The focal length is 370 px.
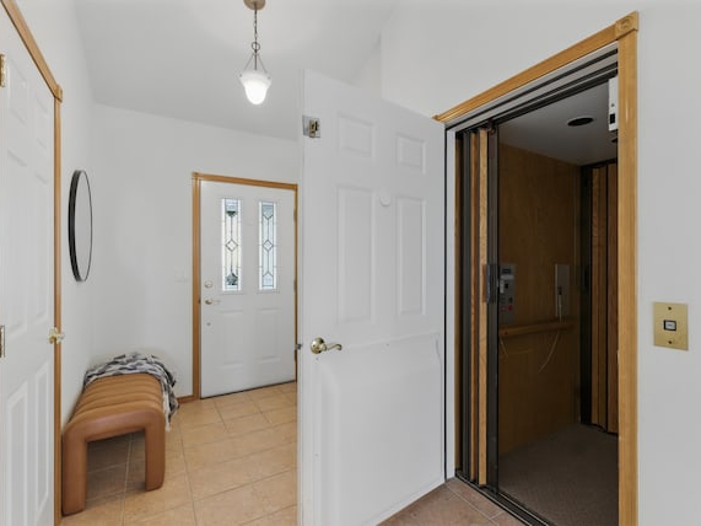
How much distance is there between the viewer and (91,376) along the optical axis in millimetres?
2631

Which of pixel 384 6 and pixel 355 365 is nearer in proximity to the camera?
pixel 355 365

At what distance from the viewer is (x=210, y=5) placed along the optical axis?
217 centimetres

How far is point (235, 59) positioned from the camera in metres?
2.66

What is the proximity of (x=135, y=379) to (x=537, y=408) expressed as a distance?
9.28 ft

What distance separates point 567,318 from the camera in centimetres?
287

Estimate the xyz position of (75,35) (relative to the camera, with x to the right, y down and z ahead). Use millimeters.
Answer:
(-1666, -1382, 2274)

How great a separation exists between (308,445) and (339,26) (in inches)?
96.4

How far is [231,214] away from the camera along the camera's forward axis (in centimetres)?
361

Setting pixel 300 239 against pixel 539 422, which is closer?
pixel 300 239

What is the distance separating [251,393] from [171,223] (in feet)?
5.82

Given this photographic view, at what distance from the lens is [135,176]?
10.6 ft

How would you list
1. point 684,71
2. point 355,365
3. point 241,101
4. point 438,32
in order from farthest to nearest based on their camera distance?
point 241,101
point 438,32
point 355,365
point 684,71

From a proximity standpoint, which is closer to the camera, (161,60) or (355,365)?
(355,365)

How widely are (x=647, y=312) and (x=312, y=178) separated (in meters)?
1.23

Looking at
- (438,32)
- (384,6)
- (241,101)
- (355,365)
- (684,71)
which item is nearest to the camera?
(684,71)

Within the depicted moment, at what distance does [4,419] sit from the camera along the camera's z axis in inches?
45.6

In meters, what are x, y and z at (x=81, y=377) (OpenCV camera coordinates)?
(-1.80, 0.77, 2.51)

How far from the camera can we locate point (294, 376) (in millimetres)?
3932

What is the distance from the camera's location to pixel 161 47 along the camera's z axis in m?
2.54

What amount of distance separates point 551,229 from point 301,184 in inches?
84.9

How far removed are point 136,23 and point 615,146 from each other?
3.27 meters

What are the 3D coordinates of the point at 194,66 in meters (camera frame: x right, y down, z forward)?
(-1.14, -1.44, 2.73)
